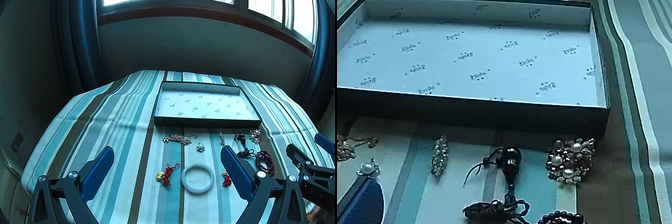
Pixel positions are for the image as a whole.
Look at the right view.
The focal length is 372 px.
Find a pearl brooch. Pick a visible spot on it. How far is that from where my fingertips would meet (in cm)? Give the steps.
Where the fingertips would meet: pixel (536, 179), depth: about 12.9 cm
Pearl brooch: pixel (571, 153), depth: about 31.1 cm
Ahead = object depth - fingertip depth = 31.1 - 12.9 = 18.2 cm
Right of the fingertips: about 3.2 cm
Down from the fingertips: about 2.9 cm
Total distance = sqrt(ahead^2 + right^2 + down^2) = sqrt(18.2^2 + 3.2^2 + 2.9^2) = 18.7 cm
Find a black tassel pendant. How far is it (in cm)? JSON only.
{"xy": [506, 186], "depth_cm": 29.7}
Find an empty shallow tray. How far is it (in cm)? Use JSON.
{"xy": [450, 110], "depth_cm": 33.4}
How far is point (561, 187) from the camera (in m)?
0.30
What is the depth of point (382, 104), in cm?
33.6
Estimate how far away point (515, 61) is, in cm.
43.5
